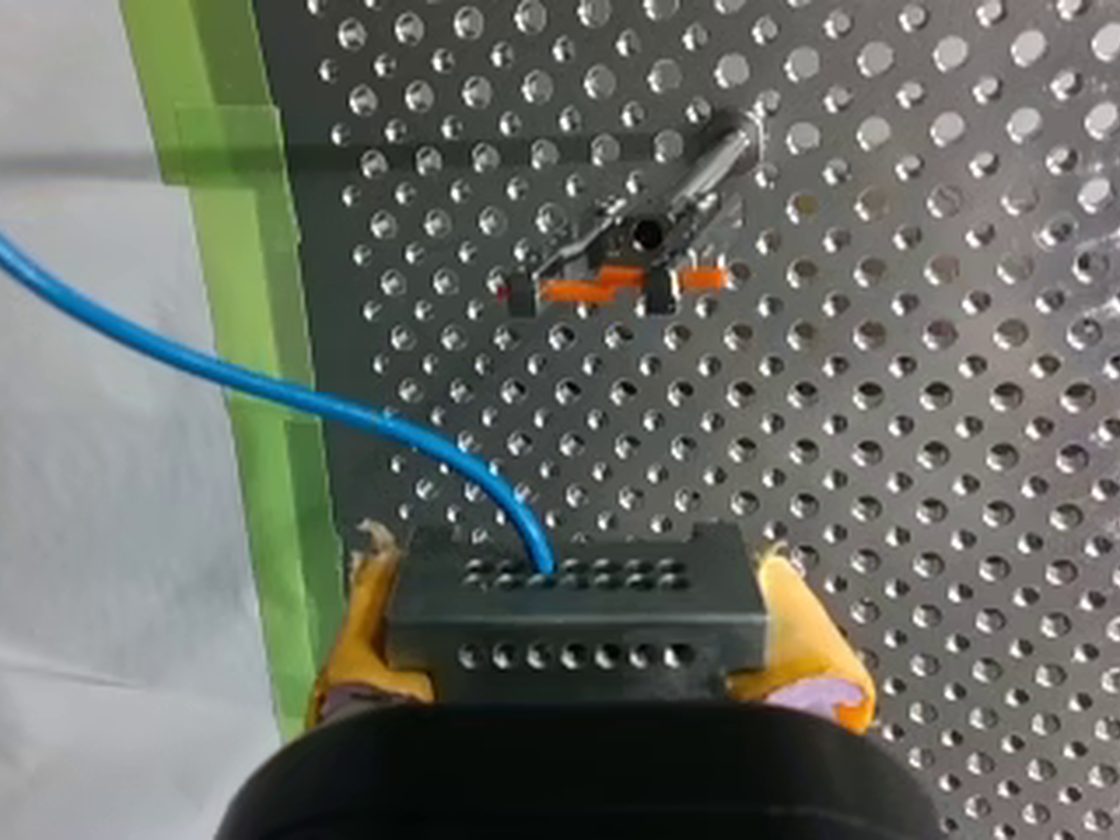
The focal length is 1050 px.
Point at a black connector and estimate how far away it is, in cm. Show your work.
Location: (575, 607)
Endpoints: (389, 617), (764, 612)
Span in the image = √((764 − 389)² + (617 − 612)²) = 375 px
Physical span ≈ 4.0 cm
Distance = focal length × physical span / span in the image = 1050 × 4.0 / 375 = 11.2 cm
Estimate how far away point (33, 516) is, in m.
0.484
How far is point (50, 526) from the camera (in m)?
0.483
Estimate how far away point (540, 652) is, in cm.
11.2
